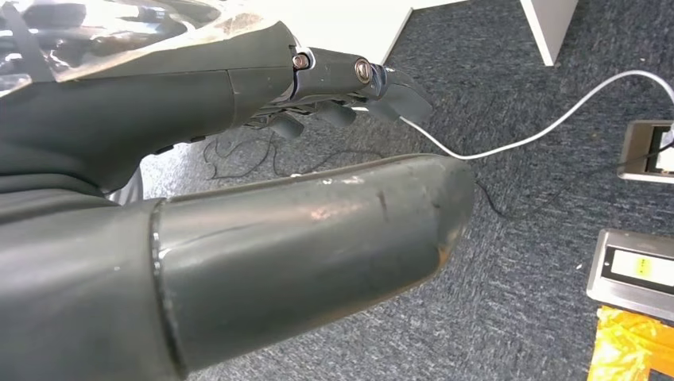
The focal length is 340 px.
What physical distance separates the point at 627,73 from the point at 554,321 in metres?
0.462

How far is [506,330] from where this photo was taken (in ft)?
1.711

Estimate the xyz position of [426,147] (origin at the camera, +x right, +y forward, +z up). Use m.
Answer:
(0.200, 0.773, 0.092)

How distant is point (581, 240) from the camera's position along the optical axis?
20.79 inches

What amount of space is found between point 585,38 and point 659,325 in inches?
22.16

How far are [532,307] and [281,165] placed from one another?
73.0 centimetres

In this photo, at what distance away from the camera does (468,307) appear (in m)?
0.566

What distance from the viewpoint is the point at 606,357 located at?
445 millimetres

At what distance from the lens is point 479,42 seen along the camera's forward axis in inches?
33.32

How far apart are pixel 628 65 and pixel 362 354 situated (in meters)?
0.723

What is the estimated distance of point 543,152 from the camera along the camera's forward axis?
628 millimetres

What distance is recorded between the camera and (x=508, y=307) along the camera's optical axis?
1.757 feet

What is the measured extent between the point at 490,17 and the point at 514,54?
0.163 metres

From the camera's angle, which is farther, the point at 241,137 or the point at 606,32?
the point at 241,137

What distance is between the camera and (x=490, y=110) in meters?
0.734

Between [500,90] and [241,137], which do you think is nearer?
[500,90]

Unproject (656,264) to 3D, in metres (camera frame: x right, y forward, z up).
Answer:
(0.440, 0.468, -0.106)

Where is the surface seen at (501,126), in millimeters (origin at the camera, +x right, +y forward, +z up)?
(337, 700, 126)

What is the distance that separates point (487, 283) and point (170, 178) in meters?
1.271

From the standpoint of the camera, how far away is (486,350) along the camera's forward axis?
0.522 metres

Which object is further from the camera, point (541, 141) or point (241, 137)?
point (241, 137)
